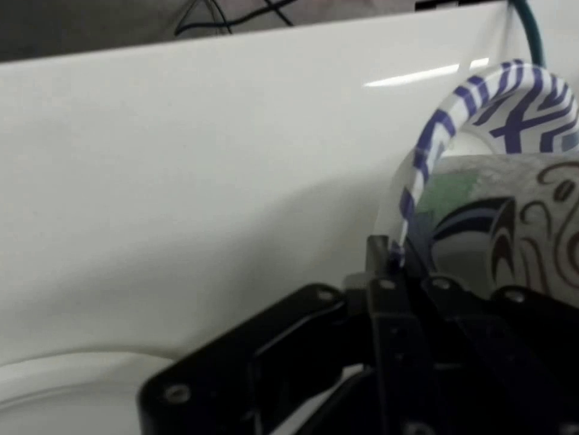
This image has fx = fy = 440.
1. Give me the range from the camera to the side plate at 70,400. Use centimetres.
20.2
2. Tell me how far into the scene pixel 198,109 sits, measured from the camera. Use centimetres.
20.5
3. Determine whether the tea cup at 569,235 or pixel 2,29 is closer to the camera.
tea cup at 569,235
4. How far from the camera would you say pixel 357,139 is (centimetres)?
26.3
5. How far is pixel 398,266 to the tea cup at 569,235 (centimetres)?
4.8
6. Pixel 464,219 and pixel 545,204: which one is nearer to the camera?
pixel 545,204
